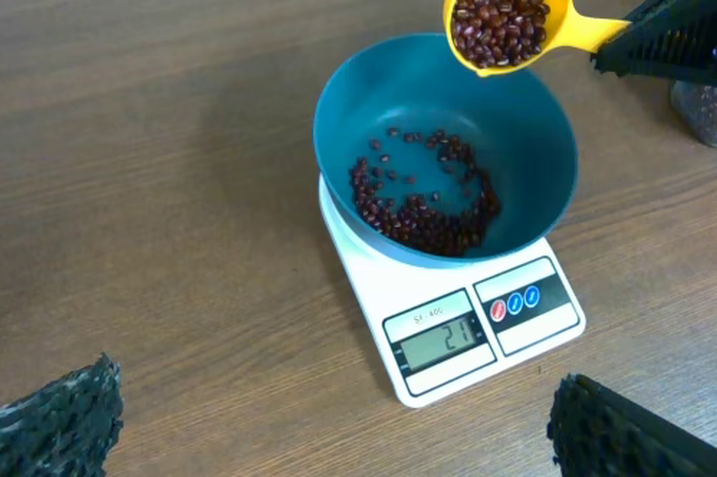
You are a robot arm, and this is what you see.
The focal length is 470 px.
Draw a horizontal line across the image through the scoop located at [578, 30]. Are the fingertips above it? no
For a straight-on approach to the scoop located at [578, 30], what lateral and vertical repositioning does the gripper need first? right by 13 cm and up by 6 cm
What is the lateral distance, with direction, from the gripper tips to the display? right by 7 cm
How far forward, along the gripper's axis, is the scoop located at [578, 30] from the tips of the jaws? 20 cm
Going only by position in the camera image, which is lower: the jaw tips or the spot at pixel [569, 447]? the spot at pixel [569, 447]
